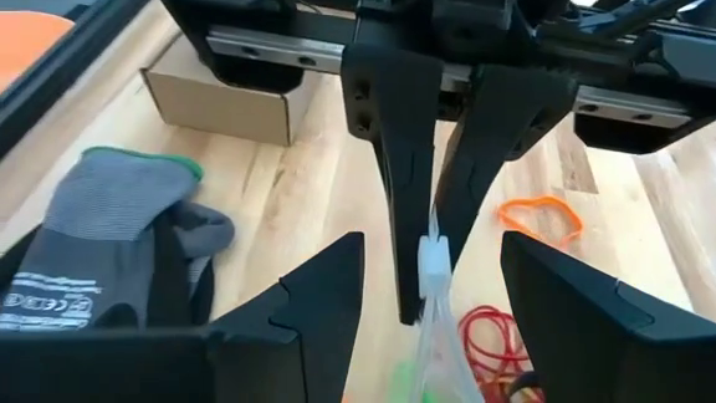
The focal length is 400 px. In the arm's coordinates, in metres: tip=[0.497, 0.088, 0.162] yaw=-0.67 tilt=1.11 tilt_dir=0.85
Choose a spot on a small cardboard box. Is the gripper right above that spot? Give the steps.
Small cardboard box: at (211, 106)
Where the gripper would land: (435, 261)
Offset right in the image ≈ -0.142 m
Offset up in the image ≈ 0.184 m
Image right, in the arm's axes = (cos(yaw), sin(yaw)) = (cos(-0.67), sin(-0.67)) = (0.784, -0.621)
Image up, in the arm's axes = (-sin(yaw), cos(yaw)) = (0.621, 0.784)
Move = offset right × image right + offset up × image up = -0.142 × (0.784, -0.621) + 0.184 × (0.621, 0.784) = (0.003, 0.232) m
Target = tip + move = (0.497, 0.088) + (0.003, 0.232) = (0.500, 0.320) m
Distance to move = √(0.003² + 0.232²) = 0.232 m
Lined up (within 0.02 m)? 0.232 ≥ 0.02, so no
